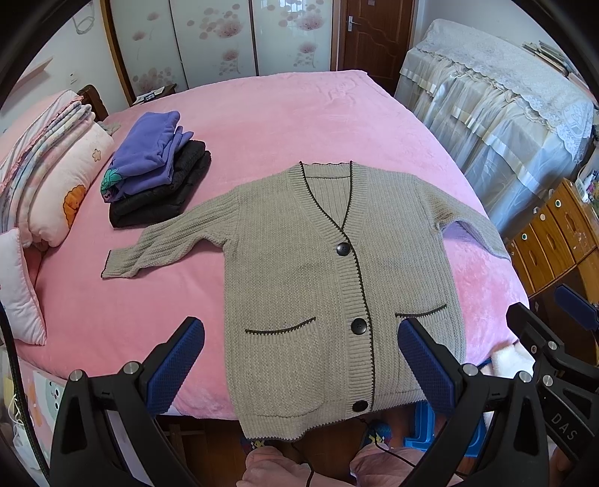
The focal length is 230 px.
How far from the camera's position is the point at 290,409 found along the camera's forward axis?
0.32 m

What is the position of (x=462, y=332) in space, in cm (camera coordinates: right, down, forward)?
(34.1, 16.4, 36.6)

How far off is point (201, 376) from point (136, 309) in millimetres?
223

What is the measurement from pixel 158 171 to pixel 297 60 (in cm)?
196.8

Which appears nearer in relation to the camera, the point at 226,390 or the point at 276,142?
the point at 226,390

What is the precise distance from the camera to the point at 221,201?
548mm

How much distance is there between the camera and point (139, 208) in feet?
1.69

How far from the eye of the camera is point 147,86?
1.48m

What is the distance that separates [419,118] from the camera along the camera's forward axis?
1266mm

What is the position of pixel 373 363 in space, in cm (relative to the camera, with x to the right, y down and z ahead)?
(13.4, 19.5, 36.0)

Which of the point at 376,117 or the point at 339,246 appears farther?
the point at 376,117

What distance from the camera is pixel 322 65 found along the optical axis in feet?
5.38

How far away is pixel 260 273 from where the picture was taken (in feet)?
1.49

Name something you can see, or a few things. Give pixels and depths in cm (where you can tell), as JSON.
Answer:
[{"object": "bed", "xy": [337, 112], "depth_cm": 81.7}, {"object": "pillow", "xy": [64, 195]}]

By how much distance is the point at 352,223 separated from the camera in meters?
0.51

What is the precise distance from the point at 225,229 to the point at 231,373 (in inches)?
12.05

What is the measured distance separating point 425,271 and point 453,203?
260mm

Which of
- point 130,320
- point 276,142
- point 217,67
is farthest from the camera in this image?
point 217,67
